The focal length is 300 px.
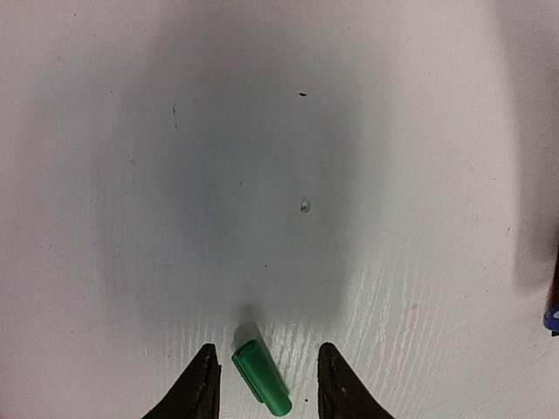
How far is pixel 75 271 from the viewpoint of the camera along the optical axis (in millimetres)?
111

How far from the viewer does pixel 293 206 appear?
11.2 cm

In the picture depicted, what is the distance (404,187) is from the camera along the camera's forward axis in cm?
11.4

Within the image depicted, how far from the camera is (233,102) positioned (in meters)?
0.107

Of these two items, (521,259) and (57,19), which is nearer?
(57,19)

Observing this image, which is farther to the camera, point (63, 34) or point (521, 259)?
point (521, 259)

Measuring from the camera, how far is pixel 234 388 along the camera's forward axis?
120 millimetres

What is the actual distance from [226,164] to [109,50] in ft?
0.239

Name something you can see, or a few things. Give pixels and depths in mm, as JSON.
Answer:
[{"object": "green cap", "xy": [260, 377], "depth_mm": 112}]

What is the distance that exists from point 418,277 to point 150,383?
5.33 inches

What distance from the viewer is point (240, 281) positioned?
0.114 m

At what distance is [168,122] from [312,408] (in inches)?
5.77

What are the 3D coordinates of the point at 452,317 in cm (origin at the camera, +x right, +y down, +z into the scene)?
(8.9, 5.6, 12.2)

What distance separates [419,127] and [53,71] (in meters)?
0.164

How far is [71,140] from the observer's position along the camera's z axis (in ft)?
0.344

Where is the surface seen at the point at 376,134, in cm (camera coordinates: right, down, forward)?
(4.1, -2.7, 11.1)

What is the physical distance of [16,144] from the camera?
0.103 metres
